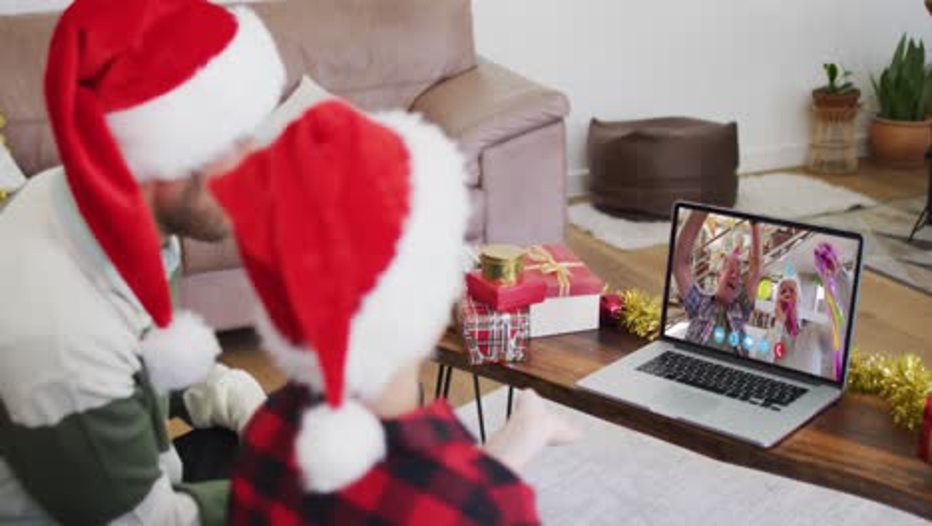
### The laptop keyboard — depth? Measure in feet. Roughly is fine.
The laptop keyboard sits about 9 feet away.

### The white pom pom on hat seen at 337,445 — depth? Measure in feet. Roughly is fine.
The white pom pom on hat seen at 337,445 sits about 6 feet away.

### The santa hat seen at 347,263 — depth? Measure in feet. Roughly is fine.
The santa hat seen at 347,263 sits about 6 feet away.

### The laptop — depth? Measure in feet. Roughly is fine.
The laptop sits about 9 feet away.

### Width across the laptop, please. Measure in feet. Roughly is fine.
Close to 1 foot.

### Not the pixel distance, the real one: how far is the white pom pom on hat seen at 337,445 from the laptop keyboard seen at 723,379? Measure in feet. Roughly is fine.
Just about 3 feet.

